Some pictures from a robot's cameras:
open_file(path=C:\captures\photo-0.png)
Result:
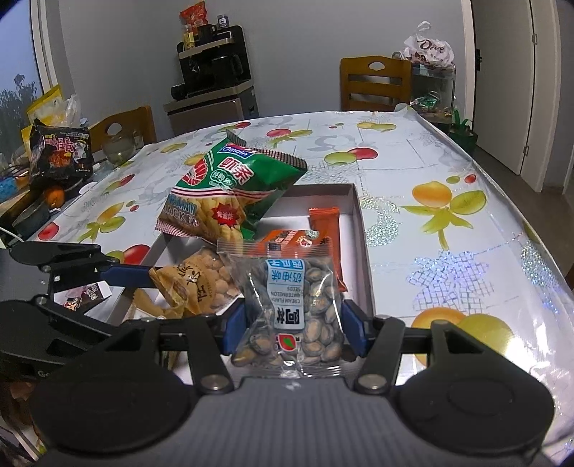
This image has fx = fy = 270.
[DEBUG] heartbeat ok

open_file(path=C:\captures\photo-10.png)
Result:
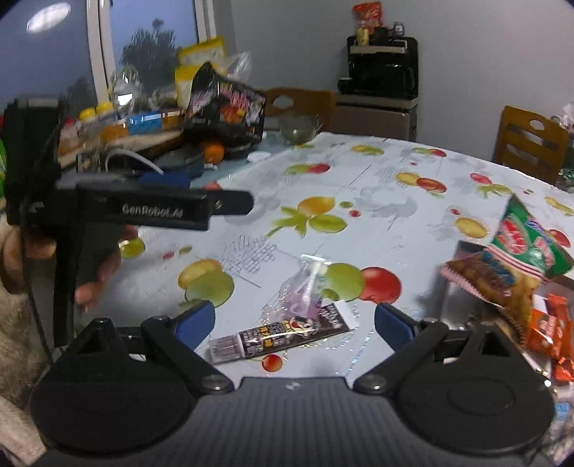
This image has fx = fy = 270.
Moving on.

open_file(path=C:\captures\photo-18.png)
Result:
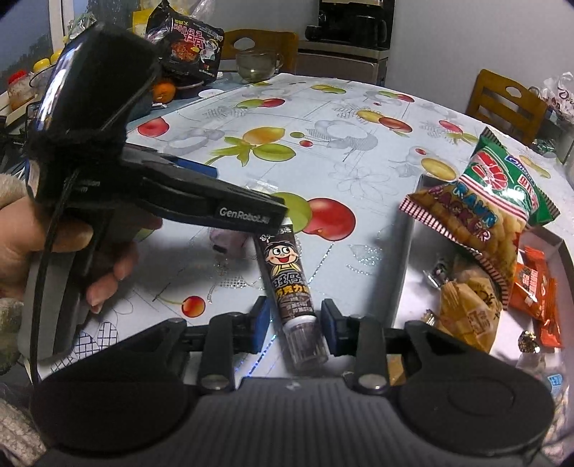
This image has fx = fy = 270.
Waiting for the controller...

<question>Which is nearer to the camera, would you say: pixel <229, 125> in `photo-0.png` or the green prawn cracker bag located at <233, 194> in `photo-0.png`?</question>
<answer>The green prawn cracker bag located at <233, 194> in `photo-0.png`</answer>
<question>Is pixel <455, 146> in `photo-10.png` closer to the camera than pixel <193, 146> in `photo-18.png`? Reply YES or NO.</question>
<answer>NO</answer>
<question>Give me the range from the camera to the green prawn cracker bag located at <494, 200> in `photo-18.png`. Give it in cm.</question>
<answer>Approx. 14.4 centimetres</answer>
